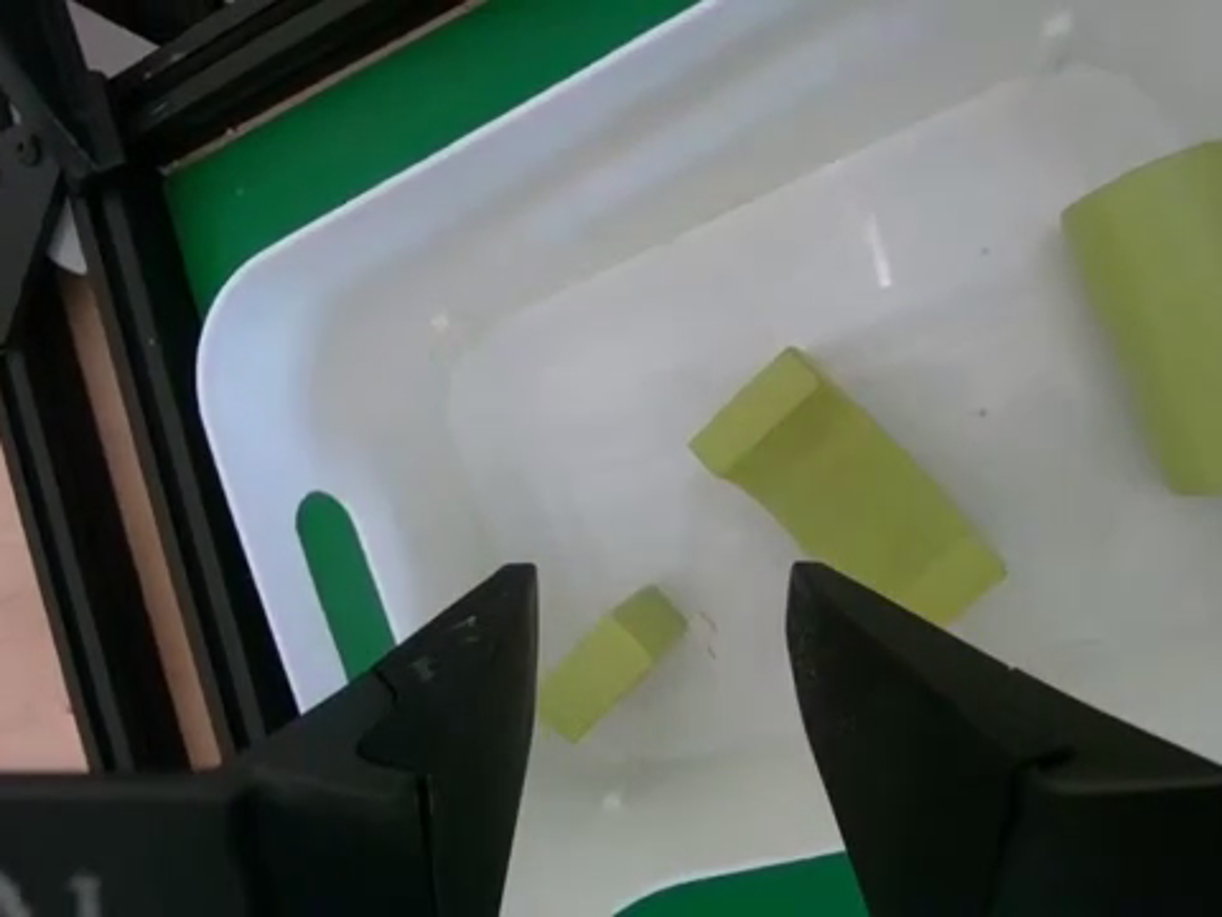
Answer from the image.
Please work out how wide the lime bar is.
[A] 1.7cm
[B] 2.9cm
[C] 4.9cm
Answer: [B]
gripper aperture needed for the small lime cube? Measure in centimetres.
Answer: 1.7cm
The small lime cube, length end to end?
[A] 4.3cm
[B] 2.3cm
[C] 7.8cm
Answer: [A]
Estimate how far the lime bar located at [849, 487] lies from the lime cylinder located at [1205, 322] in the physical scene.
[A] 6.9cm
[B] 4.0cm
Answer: [A]
